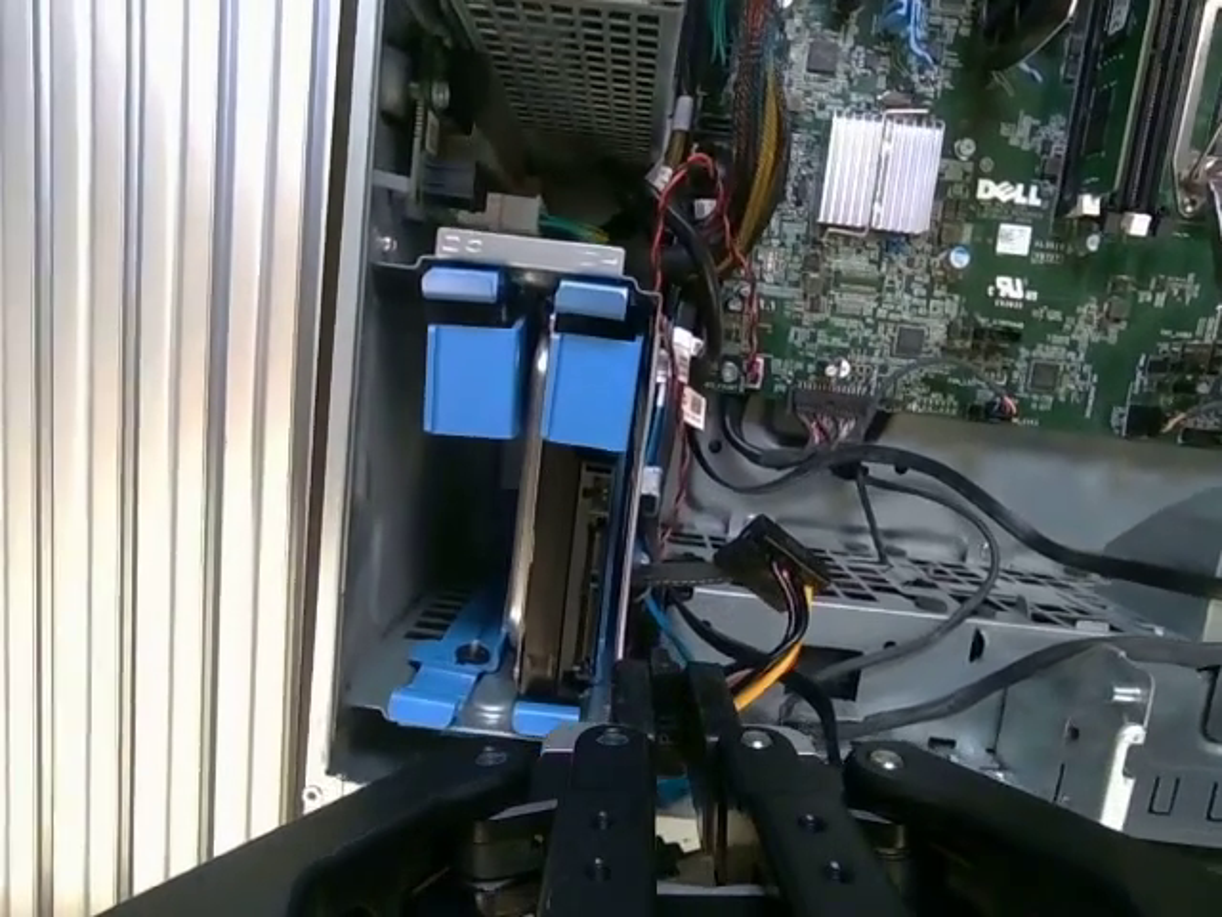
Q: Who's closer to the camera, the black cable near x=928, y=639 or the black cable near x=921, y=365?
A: The black cable near x=928, y=639
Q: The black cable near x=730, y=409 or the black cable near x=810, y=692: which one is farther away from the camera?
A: The black cable near x=730, y=409
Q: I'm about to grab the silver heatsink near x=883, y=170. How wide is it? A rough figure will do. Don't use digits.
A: Four centimetres
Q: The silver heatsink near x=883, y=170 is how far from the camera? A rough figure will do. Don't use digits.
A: Thirty centimetres
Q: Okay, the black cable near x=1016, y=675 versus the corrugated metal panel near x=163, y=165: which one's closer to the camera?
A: The black cable
